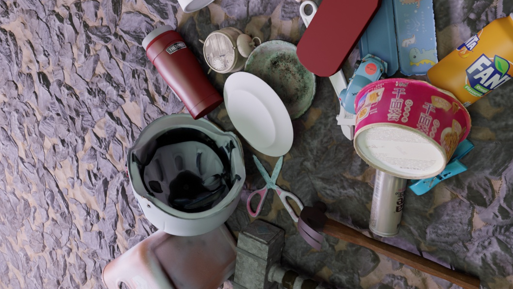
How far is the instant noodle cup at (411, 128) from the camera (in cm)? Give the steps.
Edges: (354, 128), (470, 128)
Real span across the line of sight ≈ 17.8 cm
Span in the image = 470 − 354 = 116 px
Focal length ≈ 440 px
Distance from the camera = focal length × real span ÷ span in the image = 440 × 17.8 ÷ 116 = 67.5 cm
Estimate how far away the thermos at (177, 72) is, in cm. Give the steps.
Edges: (152, 30), (210, 111)
Real span across the line of sight ≈ 21.5 cm
Span in the image = √((210 − 152)² + (111 − 30)²) = 100 px
Distance from the camera = focal length × real span ÷ span in the image = 440 × 21.5 ÷ 100 = 94.6 cm
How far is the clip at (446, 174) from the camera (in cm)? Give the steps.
Edges: (413, 192), (473, 146)
Real span across the line of sight ≈ 12.5 cm
Span in the image = √((473 − 413)² + (192 − 146)²) = 76 px
Distance from the camera = focal length × real span ÷ span in the image = 440 × 12.5 ÷ 76 = 72.4 cm
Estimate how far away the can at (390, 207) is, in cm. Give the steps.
Edges: (391, 175), (382, 236)
Real span across the line of sight ≈ 10.9 cm
Span in the image = √((391 − 382)² + (236 − 175)²) = 62 px
Distance from the camera = focal length × real span ÷ span in the image = 440 × 10.9 ÷ 62 = 77.4 cm
